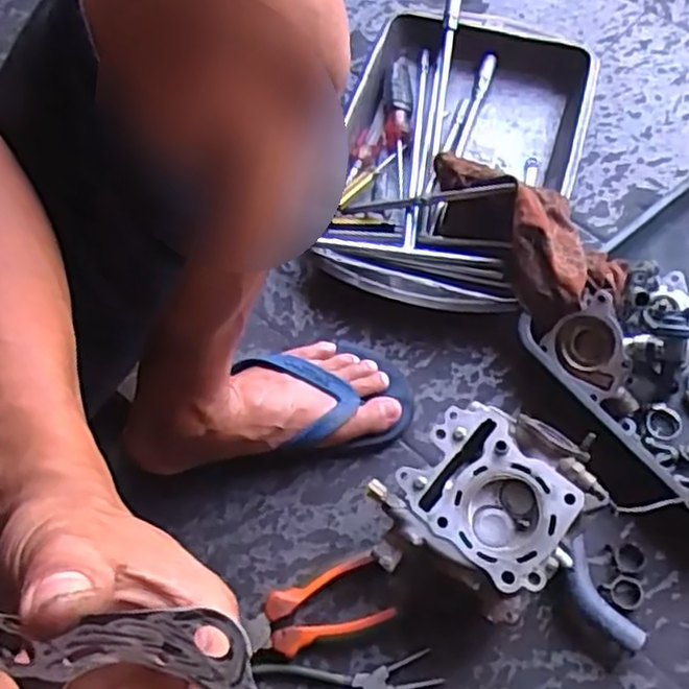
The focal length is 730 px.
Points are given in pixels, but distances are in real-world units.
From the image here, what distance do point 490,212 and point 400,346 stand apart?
0.156 meters

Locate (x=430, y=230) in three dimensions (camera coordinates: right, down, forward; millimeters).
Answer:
(90, -119, 759)

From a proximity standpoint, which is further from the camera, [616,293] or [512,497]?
[616,293]

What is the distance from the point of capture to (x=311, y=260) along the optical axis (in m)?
0.725

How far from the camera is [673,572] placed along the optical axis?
2.029 feet

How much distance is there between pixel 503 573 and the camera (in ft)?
1.750

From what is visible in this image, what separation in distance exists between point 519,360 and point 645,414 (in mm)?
122

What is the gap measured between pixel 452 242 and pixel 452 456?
0.806 ft

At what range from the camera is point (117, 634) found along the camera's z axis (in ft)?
0.621

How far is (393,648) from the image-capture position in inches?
23.82

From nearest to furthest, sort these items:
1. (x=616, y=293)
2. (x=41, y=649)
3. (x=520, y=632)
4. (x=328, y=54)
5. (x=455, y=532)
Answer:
(x=41, y=649) < (x=328, y=54) < (x=455, y=532) < (x=520, y=632) < (x=616, y=293)

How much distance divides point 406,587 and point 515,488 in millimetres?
146

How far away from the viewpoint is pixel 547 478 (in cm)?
54.7

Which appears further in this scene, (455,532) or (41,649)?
(455,532)

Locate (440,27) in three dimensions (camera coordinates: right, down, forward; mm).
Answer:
(107, -354, 814)

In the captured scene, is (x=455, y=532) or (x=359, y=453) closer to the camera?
(x=455, y=532)

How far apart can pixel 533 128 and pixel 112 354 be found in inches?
21.89

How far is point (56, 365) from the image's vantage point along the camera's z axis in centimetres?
32.8

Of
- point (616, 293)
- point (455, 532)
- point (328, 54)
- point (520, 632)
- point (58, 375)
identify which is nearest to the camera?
point (58, 375)

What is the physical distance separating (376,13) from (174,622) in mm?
844

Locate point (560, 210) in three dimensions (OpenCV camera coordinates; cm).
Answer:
(21.1, -13.1, 71.1)

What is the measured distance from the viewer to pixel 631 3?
2.853 feet

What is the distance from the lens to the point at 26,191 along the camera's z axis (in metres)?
0.369
